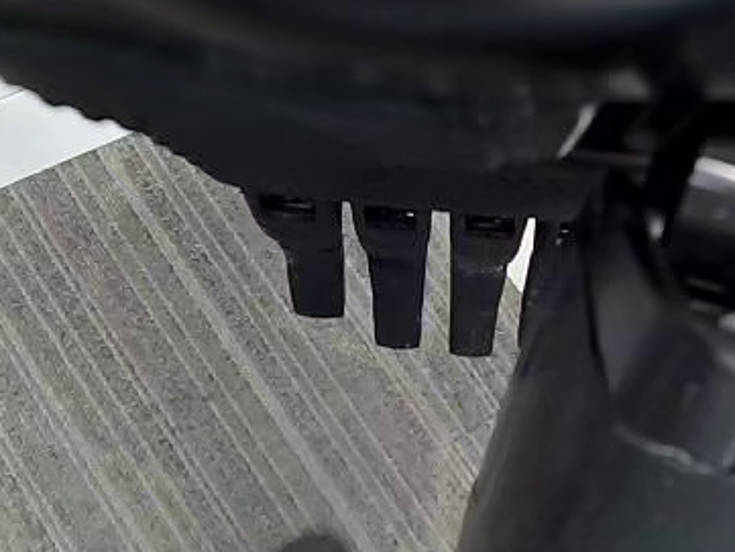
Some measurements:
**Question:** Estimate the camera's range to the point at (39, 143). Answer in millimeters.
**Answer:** 691 mm

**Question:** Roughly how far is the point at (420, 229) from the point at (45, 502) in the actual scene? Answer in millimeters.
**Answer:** 594 mm

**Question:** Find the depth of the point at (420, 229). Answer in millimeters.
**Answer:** 126 mm

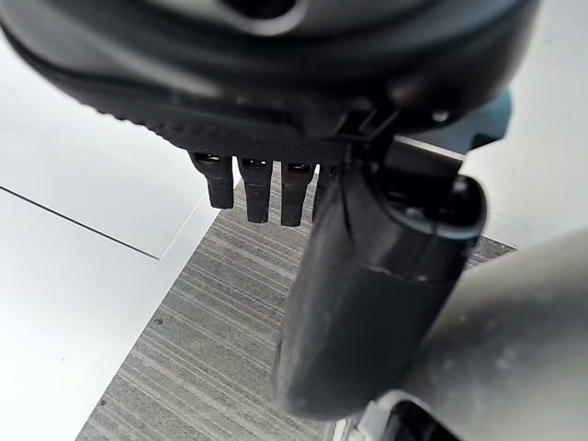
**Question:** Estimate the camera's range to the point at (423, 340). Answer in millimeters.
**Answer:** 64 mm

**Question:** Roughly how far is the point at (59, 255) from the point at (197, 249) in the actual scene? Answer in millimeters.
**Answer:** 325 mm

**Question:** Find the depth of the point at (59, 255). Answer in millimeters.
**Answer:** 425 mm

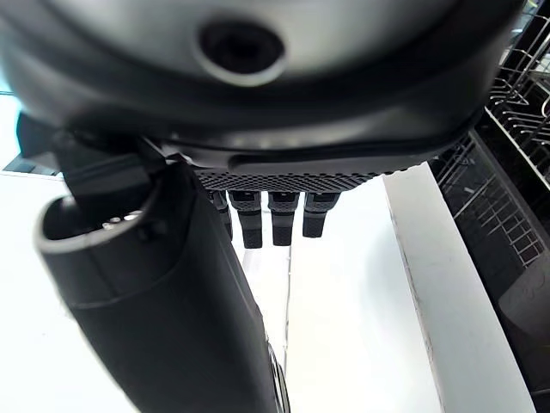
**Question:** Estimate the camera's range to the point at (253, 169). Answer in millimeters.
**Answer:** 67 mm

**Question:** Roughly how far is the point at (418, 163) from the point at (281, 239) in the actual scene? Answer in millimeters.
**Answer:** 123 mm

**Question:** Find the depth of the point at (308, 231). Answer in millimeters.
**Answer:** 173 mm

